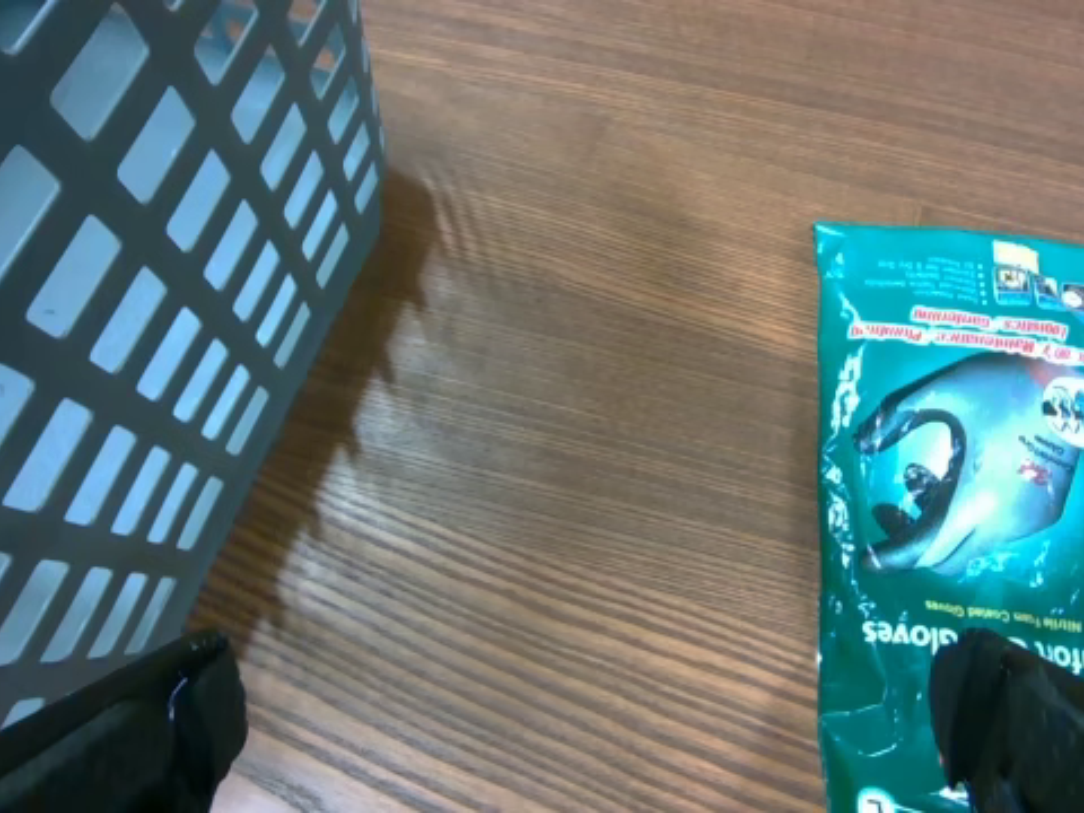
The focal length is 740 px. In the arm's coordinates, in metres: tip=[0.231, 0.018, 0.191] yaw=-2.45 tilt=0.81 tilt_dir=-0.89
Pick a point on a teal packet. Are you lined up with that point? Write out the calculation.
Teal packet: pixel (969, 466)
Spot straight below the gripper: (587, 675)
Offset right in the picture ~ 0.156 m
Offset up in the picture ~ 0.081 m
Picture right, in the arm's axes = (cos(yaw), sin(yaw)) = (cos(-2.45), sin(-2.45)) = (-0.770, -0.638)
Picture up, in the arm's axes = (-sin(yaw), cos(yaw)) = (0.638, -0.770)
Move = offset right * picture right + offset up * picture up = 0.156 * (-0.770, -0.638) + 0.081 * (0.638, -0.770) = (-0.068, -0.162) m
New position = tip + move = (0.231, 0.018) + (-0.068, -0.162) = (0.163, -0.144) m
Distance to move = sqrt((-0.068)**2 + (-0.162)**2) = 0.176 m
Lined up (within 0.02 m)? 0.176 >= 0.02, so no
